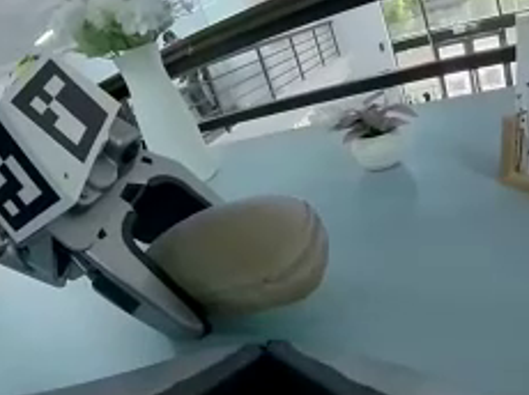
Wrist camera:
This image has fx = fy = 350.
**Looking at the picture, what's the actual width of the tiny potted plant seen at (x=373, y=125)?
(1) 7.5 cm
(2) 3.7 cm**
(1)

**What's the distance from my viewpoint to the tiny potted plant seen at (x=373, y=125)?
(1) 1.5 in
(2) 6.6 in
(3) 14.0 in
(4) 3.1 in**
(3)

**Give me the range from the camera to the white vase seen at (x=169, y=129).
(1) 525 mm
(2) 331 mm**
(1)

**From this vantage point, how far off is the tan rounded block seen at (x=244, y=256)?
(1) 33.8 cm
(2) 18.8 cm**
(2)

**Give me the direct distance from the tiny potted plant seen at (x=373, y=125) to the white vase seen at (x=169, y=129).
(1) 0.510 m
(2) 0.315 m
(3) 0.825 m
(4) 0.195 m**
(2)

